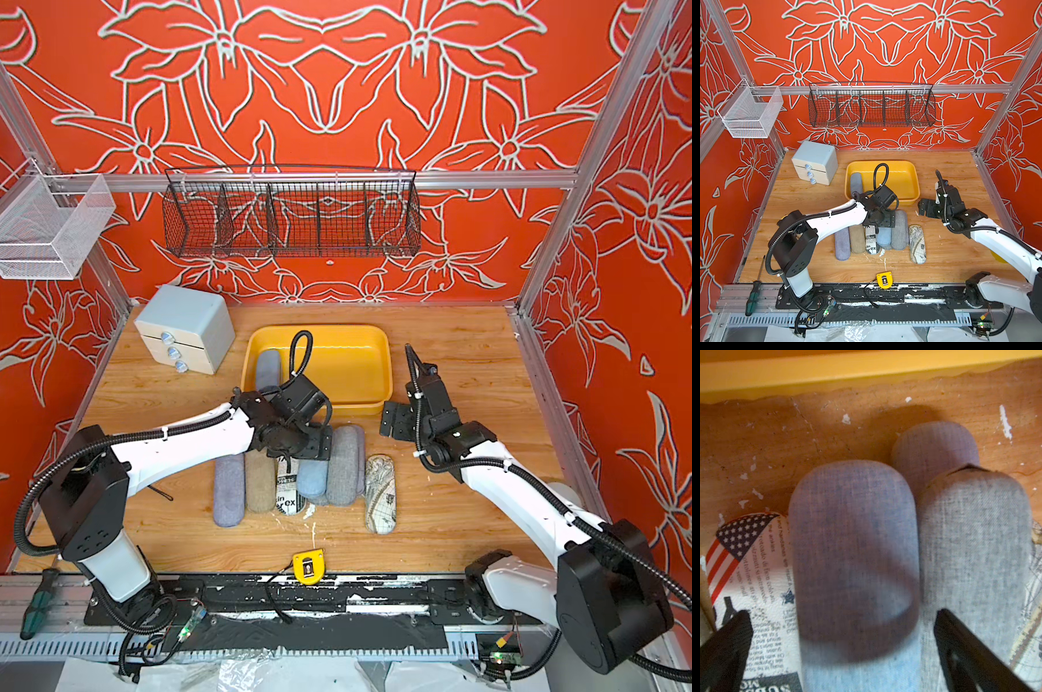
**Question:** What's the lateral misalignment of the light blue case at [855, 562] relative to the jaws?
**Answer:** 0.6 cm right.

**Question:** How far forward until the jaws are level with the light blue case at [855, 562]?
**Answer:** About 0.9 cm.

